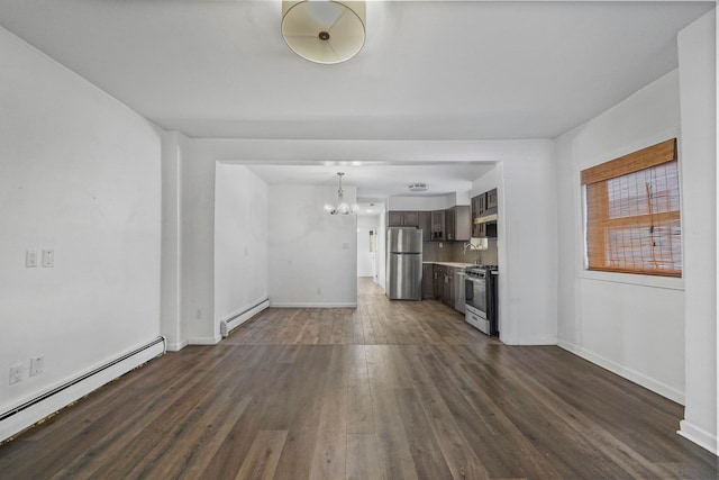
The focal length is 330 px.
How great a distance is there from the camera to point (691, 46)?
197 cm

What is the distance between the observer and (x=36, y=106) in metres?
2.20

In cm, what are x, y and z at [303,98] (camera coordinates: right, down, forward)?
(-48, -123, 285)

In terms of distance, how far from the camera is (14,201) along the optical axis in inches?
81.3

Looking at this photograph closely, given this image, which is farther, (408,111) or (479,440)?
(408,111)

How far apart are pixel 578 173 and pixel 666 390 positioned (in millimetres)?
2174

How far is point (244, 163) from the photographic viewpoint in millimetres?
4145

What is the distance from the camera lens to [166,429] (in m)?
2.10

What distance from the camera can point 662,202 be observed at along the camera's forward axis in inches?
103

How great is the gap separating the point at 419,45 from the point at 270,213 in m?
5.10

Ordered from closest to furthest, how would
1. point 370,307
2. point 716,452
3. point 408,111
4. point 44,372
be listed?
point 716,452, point 44,372, point 408,111, point 370,307

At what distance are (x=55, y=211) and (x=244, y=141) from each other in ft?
6.80

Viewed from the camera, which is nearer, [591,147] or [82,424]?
[82,424]

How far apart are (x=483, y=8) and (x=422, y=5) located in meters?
0.34

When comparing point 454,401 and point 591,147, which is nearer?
point 454,401

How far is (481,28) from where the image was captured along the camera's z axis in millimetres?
1972

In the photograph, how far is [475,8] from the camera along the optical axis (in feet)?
5.94

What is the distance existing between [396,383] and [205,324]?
246cm

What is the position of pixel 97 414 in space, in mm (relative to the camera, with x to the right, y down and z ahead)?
(-1840, 1221, 2295)

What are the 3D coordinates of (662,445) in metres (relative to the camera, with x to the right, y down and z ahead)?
(1.79, 1.21, 1.93)

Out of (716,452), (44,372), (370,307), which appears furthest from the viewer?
(370,307)

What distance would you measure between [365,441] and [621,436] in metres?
1.59

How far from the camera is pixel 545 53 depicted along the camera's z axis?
2.22 m
